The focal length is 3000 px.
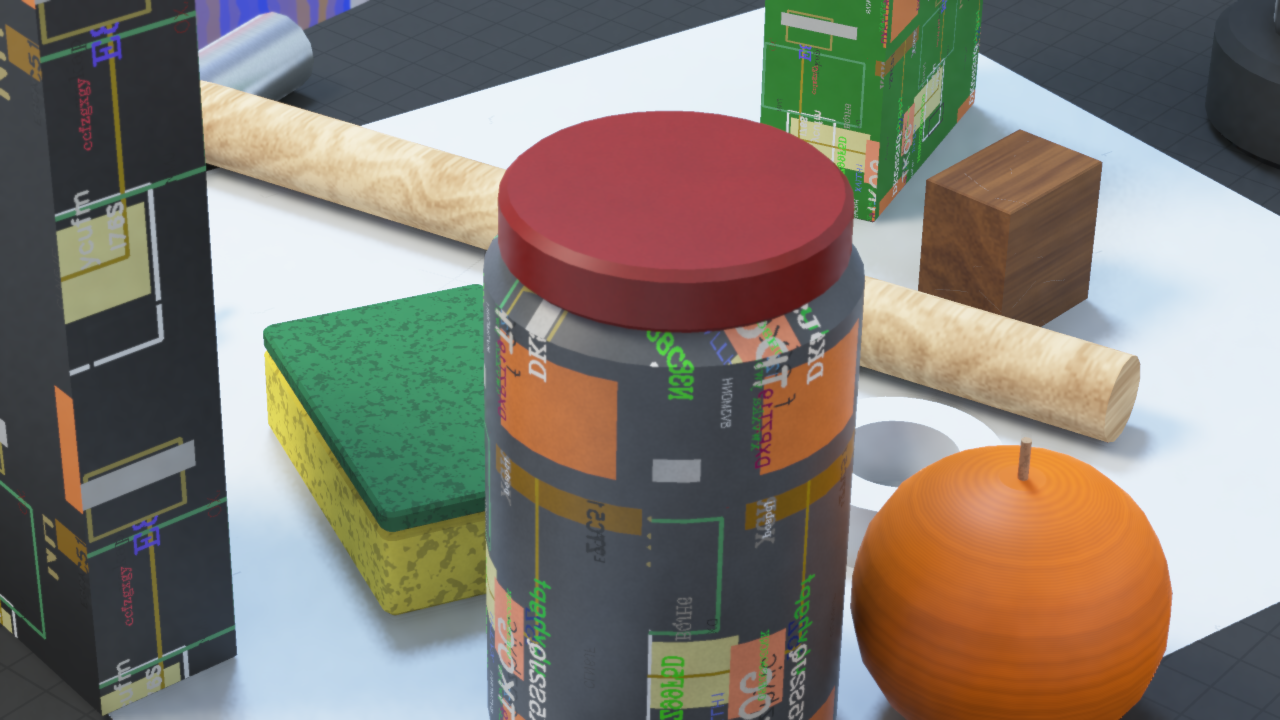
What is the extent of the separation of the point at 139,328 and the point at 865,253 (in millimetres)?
303

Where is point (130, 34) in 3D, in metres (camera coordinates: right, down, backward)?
(-0.108, -0.069, -0.633)

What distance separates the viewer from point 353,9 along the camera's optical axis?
1.05 m

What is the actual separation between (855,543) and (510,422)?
15.1 centimetres

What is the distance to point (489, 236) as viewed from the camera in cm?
89.1

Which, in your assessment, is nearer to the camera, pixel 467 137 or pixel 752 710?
pixel 752 710

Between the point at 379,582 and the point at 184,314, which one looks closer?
the point at 184,314

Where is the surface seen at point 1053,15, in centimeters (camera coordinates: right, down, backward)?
(14.6, -12.2, -106.0)

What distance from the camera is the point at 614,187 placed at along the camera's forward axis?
637mm

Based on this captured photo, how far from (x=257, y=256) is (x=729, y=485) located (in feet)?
1.01

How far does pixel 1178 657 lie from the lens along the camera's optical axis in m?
0.74

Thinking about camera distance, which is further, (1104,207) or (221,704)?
(1104,207)

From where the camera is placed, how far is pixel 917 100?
937 millimetres

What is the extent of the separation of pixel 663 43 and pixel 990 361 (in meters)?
0.26

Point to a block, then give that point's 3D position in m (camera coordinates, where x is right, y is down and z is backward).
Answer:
[1012,229], at (0.104, -0.037, -0.840)

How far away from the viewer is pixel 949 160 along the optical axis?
963 millimetres

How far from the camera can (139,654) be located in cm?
70.9

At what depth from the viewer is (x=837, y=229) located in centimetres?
62.5
